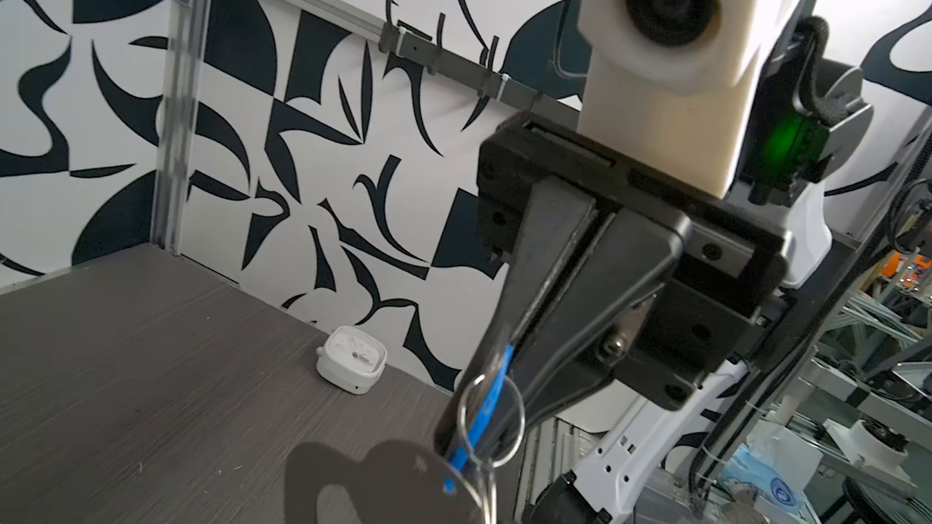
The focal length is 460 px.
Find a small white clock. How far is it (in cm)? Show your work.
Location: (351, 362)
Edges: (324, 344), (380, 376)
Size in the image = √((380 - 324)² + (376 - 344)²) = 64 px
Real size ≈ 9.5 cm
Depth = focal length · real size / size in the image = 460 · 9.5 / 64 = 68.3 cm
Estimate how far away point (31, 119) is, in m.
0.581
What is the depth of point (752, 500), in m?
0.789
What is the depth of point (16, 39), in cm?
53.6
